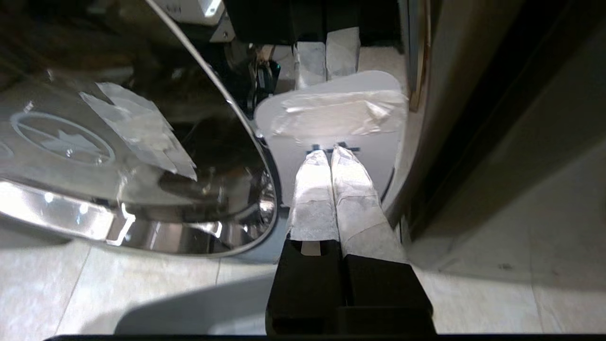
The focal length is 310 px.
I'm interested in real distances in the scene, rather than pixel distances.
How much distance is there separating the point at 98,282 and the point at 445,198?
2.513 feet

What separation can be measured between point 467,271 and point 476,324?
11.7 centimetres

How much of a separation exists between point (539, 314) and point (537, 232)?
0.370m

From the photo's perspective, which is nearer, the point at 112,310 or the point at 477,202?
the point at 477,202

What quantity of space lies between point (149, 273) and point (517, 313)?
796mm

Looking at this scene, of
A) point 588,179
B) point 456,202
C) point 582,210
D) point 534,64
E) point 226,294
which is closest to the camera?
point 534,64

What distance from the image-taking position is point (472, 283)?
64.5cm

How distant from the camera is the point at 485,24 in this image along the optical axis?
0.181 meters

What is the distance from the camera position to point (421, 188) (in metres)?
0.444

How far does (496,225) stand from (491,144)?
0.147 metres

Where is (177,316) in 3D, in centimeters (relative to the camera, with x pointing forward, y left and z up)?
(46.3, 19.1, -22.1)

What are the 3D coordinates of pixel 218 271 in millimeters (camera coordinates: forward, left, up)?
(702, 196, -229)

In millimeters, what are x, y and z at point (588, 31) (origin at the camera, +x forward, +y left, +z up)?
(174, -162, 79)

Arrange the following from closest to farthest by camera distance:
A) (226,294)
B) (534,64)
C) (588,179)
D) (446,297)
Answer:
(534,64), (588,179), (226,294), (446,297)

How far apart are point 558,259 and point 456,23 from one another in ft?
1.525

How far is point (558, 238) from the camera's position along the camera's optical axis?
0.381 meters

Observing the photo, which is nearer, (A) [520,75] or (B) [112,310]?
(A) [520,75]

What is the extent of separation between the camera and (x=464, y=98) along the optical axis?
25.3 cm

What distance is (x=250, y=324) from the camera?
2.087 ft

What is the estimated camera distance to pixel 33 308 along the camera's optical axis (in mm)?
695

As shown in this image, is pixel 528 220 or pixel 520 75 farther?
pixel 528 220

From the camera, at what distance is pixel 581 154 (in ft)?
0.768

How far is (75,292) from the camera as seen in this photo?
70.4 cm
